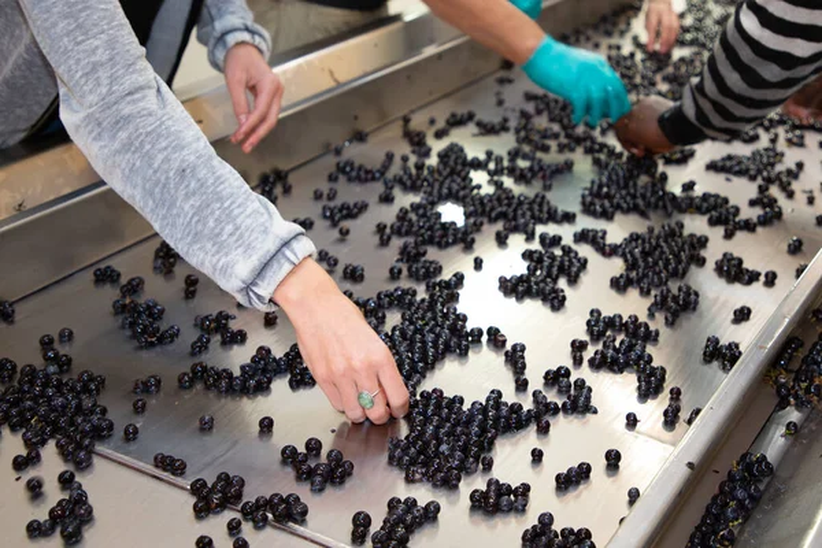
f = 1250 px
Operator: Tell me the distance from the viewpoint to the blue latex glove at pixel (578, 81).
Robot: ~1.681 meters
